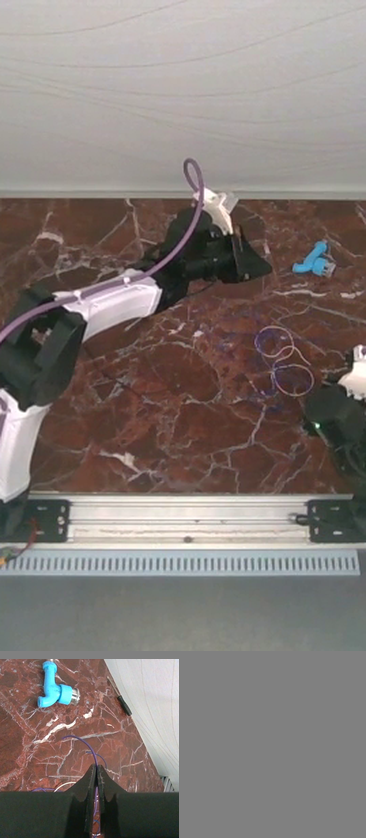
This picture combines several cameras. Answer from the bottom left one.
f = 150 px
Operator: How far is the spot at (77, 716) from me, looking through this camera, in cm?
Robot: 34.1 cm.
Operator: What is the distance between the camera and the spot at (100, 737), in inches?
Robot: 15.0 in.
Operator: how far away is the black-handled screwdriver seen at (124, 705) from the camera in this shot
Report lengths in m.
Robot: 0.473 m.
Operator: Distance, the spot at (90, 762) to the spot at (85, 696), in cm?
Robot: 16.9 cm.
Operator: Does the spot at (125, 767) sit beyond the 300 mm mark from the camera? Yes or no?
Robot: Yes.
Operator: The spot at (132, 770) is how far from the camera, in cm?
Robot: 45.2 cm.
